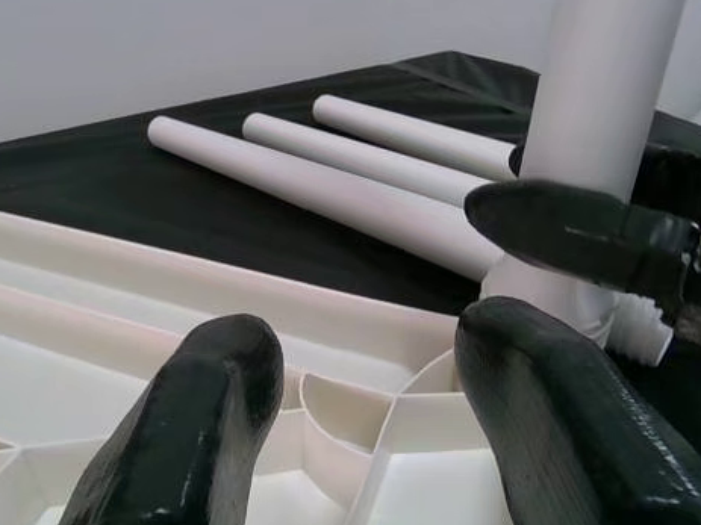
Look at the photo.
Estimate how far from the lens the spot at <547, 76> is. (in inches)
7.7 in
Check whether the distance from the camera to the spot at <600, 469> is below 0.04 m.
No
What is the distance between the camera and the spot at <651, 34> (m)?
0.178 m
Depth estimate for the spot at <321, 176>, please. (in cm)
34.2 cm
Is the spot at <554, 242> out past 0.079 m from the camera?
Yes
